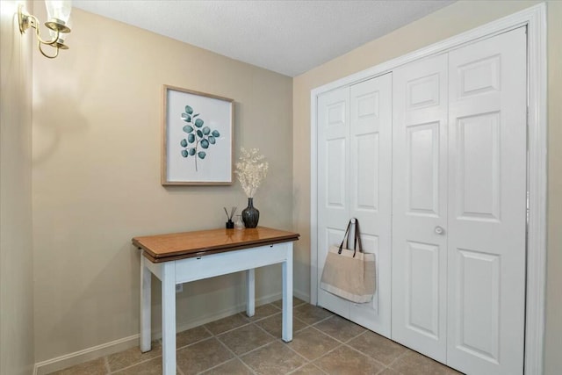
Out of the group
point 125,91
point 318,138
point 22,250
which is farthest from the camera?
point 318,138

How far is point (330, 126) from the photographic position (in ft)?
8.55

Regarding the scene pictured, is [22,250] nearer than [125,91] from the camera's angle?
Yes

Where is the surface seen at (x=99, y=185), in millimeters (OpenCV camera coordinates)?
(-1242, -12, 1905)

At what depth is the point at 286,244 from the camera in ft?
6.86

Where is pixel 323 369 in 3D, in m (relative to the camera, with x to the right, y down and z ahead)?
(0.27, 1.17, 1.79)

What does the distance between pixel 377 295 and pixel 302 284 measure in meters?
0.89

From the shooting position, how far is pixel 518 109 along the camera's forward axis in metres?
1.54

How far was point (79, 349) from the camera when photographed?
1833mm

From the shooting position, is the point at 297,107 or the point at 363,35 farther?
the point at 297,107

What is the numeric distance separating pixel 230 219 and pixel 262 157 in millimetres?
654

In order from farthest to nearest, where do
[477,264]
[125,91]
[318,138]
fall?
[318,138]
[125,91]
[477,264]

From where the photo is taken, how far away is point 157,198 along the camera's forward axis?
2139mm

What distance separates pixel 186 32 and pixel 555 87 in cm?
234

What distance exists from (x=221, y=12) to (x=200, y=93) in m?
0.64

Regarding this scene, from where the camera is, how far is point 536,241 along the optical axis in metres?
1.48

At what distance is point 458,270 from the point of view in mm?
1775

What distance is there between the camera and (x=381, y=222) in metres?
2.19

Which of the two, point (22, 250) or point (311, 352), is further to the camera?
point (311, 352)

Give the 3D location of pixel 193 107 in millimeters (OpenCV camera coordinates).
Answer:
(-717, -656, 2283)

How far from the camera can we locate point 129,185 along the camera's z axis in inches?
79.5

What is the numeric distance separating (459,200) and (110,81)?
97.6 inches

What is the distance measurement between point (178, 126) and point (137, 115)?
30cm
